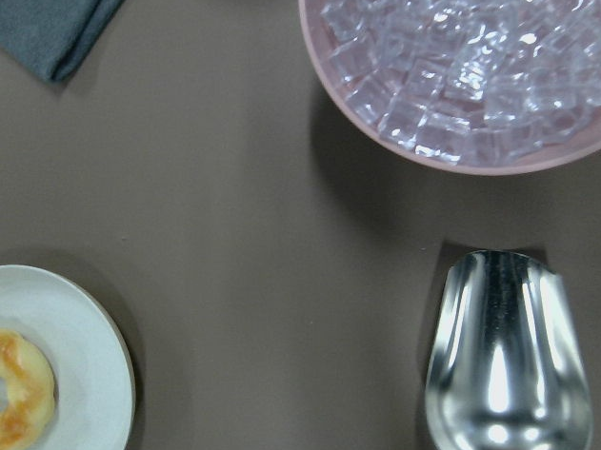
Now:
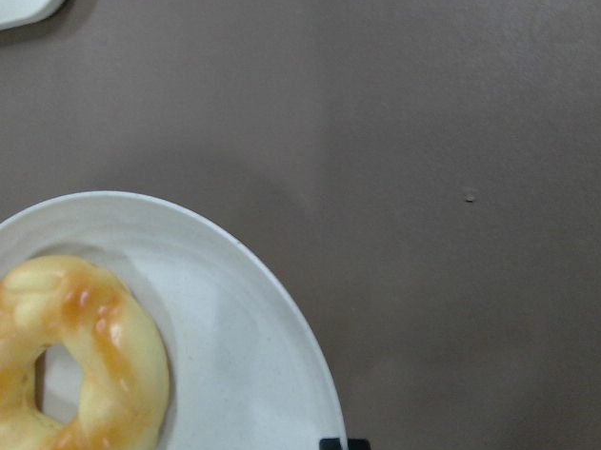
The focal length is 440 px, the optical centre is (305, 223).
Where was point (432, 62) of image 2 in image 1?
[106, 152]
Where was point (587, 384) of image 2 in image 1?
[170, 336]
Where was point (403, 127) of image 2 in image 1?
[90, 189]
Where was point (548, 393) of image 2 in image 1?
[153, 341]
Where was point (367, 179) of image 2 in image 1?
[70, 219]
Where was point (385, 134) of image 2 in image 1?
[80, 193]
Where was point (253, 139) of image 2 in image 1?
[5, 187]
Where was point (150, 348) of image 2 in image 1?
out of view
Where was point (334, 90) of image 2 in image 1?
[53, 162]
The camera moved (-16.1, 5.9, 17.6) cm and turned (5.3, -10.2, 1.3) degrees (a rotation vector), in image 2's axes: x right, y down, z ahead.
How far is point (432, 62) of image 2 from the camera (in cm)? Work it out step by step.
Same point in image 1: (106, 152)
Lens distortion: small
Corrected for the turn = (106, 152) rotated by (-5.3, 10.2, -1.3) degrees = (195, 200)
Disparity in x = 195 − 432 = -237 px
Pixels from centre = 195 − 305 = -110 px
Depth = (focal length × move right − pixels from centre × move ahead) / disparity = (440 × (-16.1) − (-110) × 17.6) / (-237) = (-7084 − (-1936)) / (-237) = -5148 / (-237) = 21.7 cm
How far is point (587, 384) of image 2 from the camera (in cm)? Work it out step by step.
Same point in image 1: (170, 336)
Lens distortion: small
Corrected for the turn = (170, 336) rotated by (-5.3, 10.2, -1.3) degrees = (253, 378)
Disparity in x = 253 − 587 = -334 px
Pixels from centre = 253 − 305 = -52 px
Depth = (focal length × move right − pixels from centre × move ahead) / disparity = (440 × (-16.1) − (-52) × 17.6) / (-334) = (-7084 − (-915.2)) / (-334) = -6168.8 / (-334) = 18.5 cm
